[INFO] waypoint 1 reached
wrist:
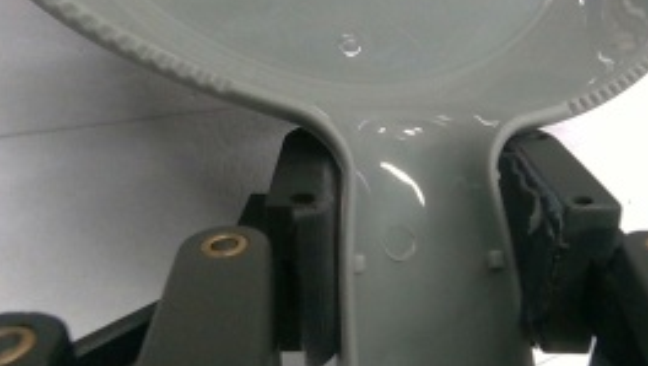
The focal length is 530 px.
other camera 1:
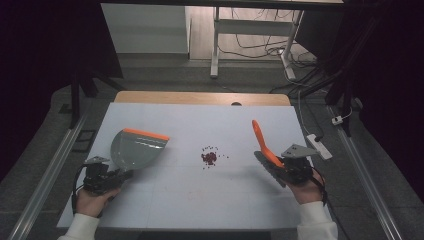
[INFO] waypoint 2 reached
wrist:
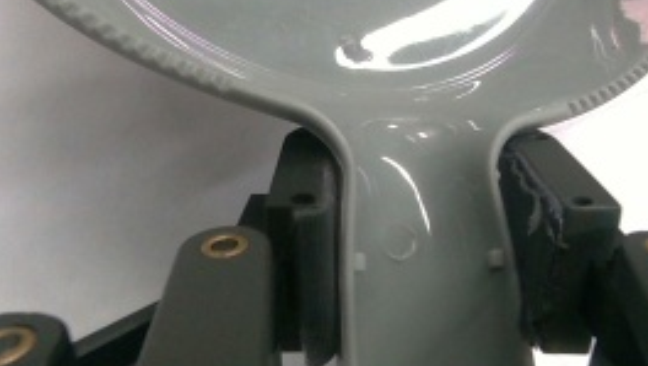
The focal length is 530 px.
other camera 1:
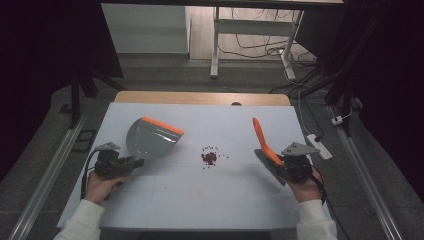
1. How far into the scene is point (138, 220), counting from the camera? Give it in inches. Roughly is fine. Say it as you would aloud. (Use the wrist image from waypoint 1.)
five inches
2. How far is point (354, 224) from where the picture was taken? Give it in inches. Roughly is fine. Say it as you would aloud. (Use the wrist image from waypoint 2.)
four inches
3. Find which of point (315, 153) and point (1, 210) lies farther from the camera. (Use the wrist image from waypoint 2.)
point (1, 210)
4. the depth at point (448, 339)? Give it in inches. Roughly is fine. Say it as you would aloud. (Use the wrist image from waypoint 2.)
three inches
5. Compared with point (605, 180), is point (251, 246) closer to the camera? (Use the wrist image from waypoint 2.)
yes
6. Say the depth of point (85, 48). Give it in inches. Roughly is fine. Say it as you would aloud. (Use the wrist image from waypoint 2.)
six inches
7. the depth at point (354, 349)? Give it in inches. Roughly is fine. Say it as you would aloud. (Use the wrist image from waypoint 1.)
three inches
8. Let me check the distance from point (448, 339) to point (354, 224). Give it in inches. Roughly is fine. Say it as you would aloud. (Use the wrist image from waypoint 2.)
one inch
